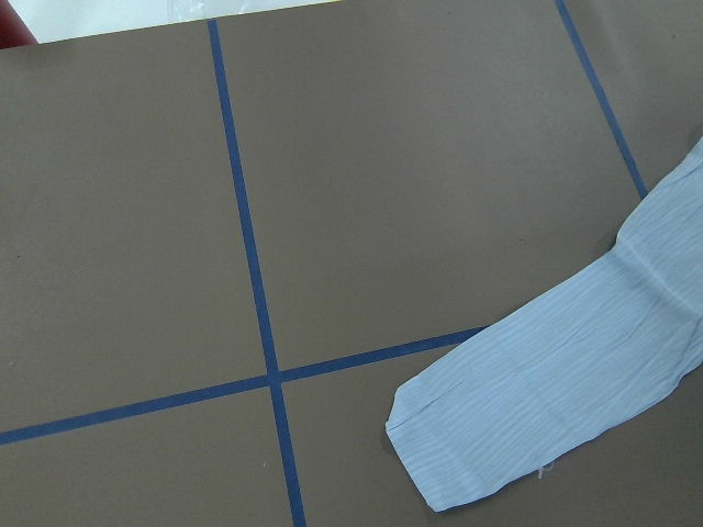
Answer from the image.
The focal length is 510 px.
The distance from the camera to point column 142, row 118 is 21 inches.
The depth of point column 360, row 258 is 19 inches.
The real-world distance between point column 360, row 258 and point column 1, row 181 is approximately 14 inches.
Relative to the camera, point column 171, row 243 sits at a depth of 19 inches.
From where the picture was taken, point column 452, row 300 is about 19 inches away.
Measured from the camera, point column 301, row 488 is 17 inches away.
